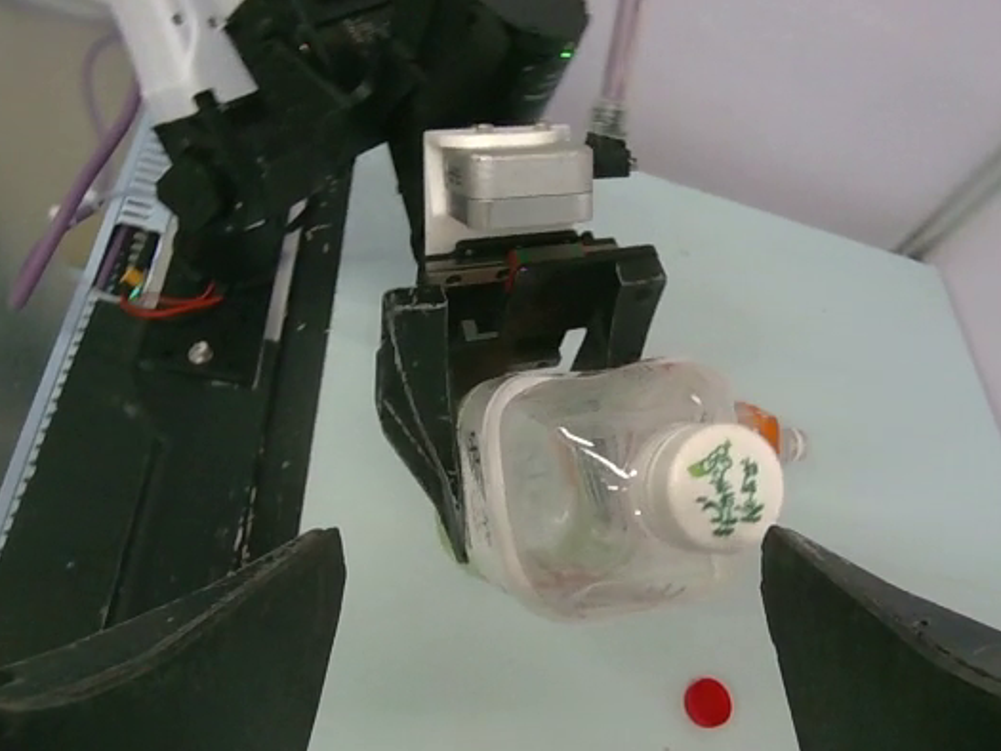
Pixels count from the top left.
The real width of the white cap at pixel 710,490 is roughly 33 mm.
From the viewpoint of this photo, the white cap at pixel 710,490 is 168 mm away.
